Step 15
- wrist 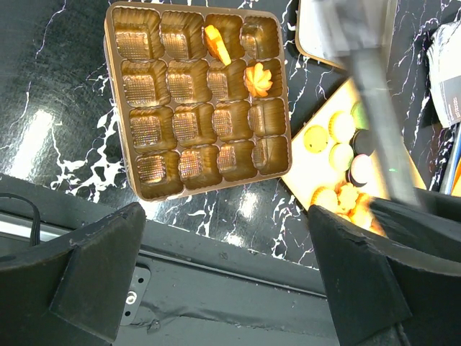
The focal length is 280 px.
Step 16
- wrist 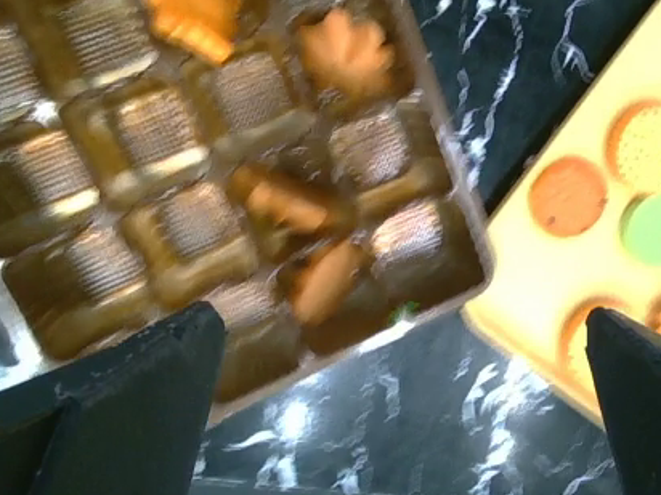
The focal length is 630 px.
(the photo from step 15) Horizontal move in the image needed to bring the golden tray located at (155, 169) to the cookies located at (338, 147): right.
